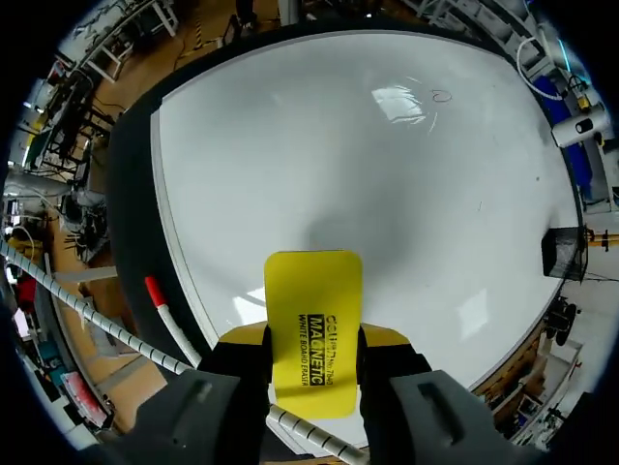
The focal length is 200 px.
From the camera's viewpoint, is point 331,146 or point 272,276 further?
point 331,146

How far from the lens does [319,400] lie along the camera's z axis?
0.277ft

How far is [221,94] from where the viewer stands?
0.609 feet

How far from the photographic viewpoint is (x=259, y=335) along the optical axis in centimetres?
8.3

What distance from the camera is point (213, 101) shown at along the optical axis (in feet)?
0.608

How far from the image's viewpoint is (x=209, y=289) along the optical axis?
0.587 ft

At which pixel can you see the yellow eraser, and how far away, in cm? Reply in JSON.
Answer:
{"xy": [311, 321], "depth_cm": 9.0}

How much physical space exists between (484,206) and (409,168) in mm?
114

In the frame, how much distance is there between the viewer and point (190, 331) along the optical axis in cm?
18.1

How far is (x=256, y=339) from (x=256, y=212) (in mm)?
125

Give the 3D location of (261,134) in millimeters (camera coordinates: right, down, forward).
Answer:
(-54, -105, 184)

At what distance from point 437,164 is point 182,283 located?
30.3cm

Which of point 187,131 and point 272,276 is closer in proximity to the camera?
point 272,276

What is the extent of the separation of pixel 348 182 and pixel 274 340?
0.146 m

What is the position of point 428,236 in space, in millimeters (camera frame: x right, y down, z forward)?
(114, 0, 181)

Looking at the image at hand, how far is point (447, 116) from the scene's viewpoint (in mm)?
185

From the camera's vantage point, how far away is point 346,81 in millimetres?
186
